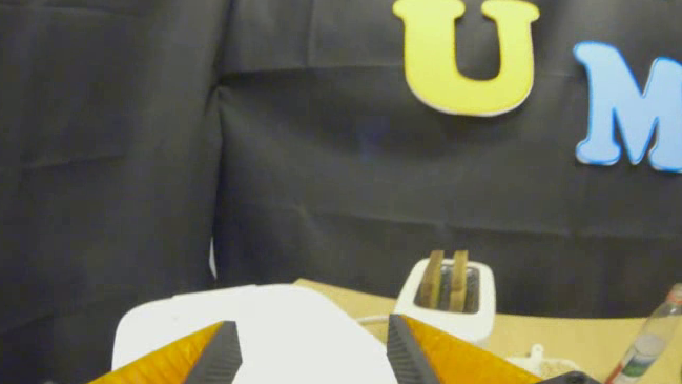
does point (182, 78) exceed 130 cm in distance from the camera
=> No.
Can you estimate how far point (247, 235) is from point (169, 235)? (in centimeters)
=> About 23.8 cm.
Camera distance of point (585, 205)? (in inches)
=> About 23.9 in.
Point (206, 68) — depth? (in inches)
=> About 36.5 in.
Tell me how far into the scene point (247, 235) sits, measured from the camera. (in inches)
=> About 38.7 in.
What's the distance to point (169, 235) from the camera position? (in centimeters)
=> About 89.1 cm.
